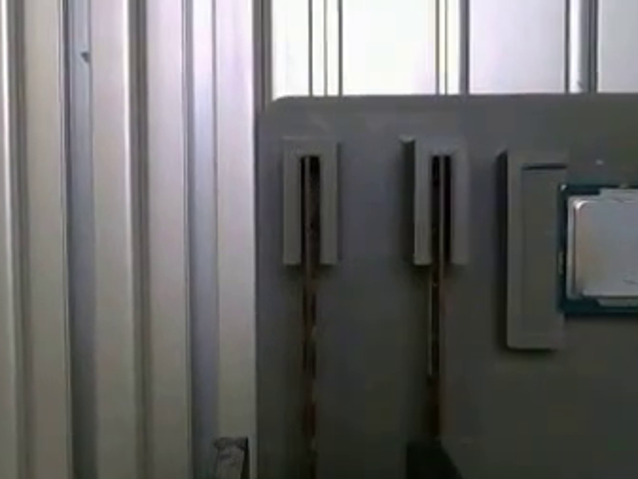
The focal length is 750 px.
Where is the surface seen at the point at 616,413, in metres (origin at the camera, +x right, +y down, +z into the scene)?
(0.089, 0.052, 0.230)

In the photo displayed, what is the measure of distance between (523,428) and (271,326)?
82 mm

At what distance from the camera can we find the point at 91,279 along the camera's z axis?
0.770 ft

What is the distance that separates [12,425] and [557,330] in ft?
0.56

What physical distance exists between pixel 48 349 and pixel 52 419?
0.075 ft

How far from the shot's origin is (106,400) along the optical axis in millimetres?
236

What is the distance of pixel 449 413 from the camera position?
0.23 m

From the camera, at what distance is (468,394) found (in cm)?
23.0

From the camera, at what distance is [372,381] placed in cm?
23.0

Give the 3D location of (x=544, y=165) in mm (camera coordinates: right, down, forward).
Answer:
(64, -21, 217)

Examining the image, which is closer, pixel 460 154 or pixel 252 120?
pixel 460 154

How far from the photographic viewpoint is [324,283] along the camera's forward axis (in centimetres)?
22.8

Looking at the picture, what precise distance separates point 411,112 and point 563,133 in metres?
0.04

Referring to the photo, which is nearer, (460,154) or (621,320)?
(460,154)

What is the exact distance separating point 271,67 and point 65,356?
0.11 m

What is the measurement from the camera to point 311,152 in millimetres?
209

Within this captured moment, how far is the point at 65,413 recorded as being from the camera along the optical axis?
23.5 centimetres

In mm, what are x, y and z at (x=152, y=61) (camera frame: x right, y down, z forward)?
(-52, -56, 230)

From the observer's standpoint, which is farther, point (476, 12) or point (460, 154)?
point (476, 12)

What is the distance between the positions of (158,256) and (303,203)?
5.2 centimetres

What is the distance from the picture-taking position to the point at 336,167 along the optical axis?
0.21 metres
